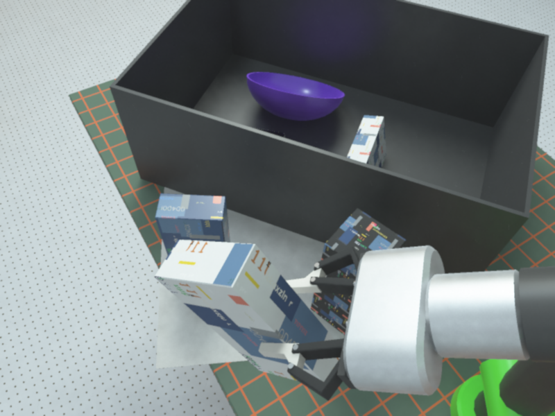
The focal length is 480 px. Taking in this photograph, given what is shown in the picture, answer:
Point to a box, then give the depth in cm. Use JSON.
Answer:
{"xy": [243, 301], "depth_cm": 34.0}

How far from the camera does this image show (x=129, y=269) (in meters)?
1.768

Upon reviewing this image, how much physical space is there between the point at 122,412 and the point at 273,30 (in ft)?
4.007

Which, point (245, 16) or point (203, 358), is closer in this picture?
point (203, 358)

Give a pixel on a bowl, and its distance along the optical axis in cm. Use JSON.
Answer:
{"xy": [293, 101], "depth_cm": 84.4}

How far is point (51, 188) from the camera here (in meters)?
1.968

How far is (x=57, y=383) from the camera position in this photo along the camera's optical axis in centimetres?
153.0

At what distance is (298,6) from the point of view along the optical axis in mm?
930

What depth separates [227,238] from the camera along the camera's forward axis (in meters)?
0.688

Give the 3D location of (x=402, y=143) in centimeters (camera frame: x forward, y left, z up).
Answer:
(94.5, -24.9, 12.9)

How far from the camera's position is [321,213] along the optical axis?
74.7 cm

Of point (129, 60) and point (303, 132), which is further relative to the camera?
point (129, 60)

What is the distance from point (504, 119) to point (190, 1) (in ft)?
2.022

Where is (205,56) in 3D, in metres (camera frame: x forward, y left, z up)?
(0.958, 0.145, 0.306)

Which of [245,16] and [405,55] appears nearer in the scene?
[405,55]

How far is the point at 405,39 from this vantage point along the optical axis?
35.40 inches

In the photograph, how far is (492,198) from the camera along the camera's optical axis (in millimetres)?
776

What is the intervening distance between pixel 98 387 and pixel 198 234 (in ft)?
3.714

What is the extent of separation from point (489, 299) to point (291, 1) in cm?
79.0
